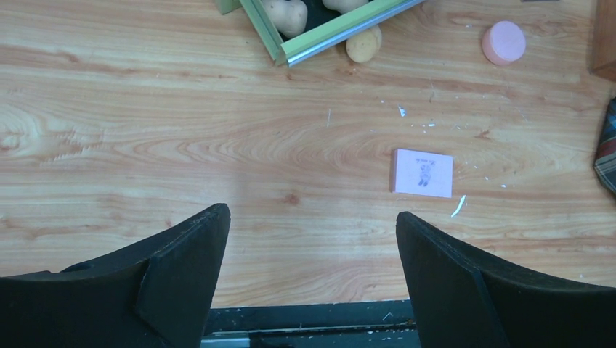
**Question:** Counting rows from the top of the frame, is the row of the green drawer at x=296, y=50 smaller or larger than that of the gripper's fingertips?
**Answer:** smaller

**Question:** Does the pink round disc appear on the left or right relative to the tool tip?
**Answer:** right

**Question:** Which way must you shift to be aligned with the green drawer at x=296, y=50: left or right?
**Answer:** left

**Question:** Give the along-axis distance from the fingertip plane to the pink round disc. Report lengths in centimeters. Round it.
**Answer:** 32

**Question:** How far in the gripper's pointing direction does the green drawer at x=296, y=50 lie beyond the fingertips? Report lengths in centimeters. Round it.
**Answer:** 20

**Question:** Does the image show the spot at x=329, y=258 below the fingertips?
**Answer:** yes

